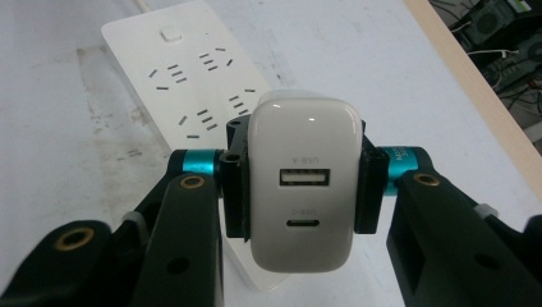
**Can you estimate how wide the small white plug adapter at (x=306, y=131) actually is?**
0.031 meters

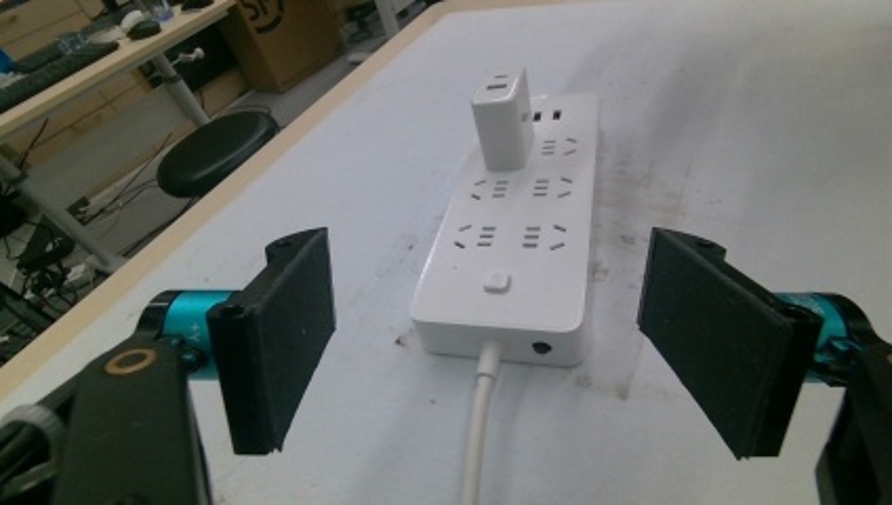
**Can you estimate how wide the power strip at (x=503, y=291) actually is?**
0.084 meters

